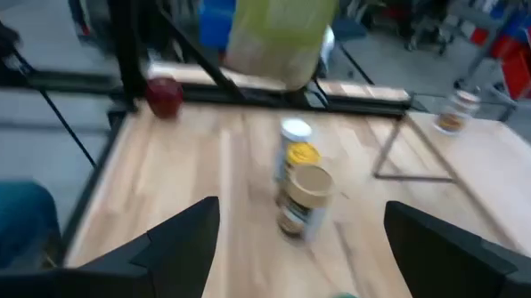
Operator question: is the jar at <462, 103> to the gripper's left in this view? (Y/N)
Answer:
N
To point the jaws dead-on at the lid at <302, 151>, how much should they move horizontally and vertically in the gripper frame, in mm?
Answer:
Move the gripper 26 mm right and 76 mm down.
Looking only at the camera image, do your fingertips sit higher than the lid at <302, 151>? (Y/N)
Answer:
N.
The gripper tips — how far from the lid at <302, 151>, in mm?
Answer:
Around 305 mm, I'd say.
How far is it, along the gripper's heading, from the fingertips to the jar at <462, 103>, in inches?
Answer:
12.8 in.
